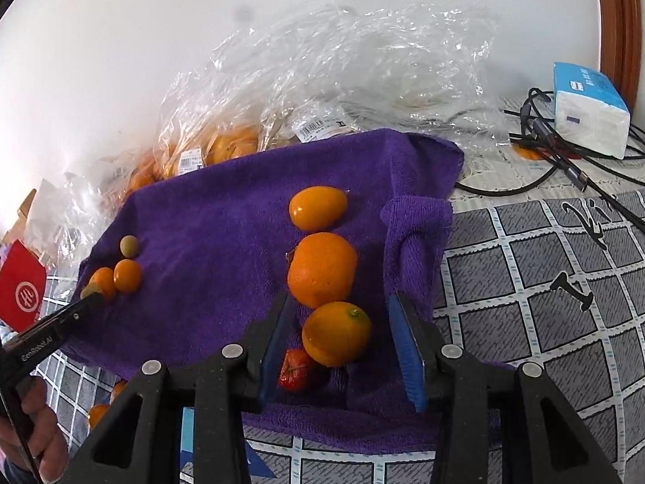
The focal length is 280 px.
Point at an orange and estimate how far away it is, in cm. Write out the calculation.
Position in the image: (337, 331)
Opposite edges: (305, 321), (366, 346)
Apparent size = √((366 - 305)² + (346 - 321)²) = 66 px
Actual size ≈ 3.0 cm
Depth = focal length × actual size / apparent size = 280 × 3.0 / 66 = 12.7 cm
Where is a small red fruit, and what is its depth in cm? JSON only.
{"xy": [297, 367], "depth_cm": 12.0}
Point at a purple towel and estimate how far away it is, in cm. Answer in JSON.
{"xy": [214, 231], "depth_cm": 23.4}
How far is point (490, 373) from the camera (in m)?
0.06
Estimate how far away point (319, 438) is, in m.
0.09
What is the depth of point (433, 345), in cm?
7.7
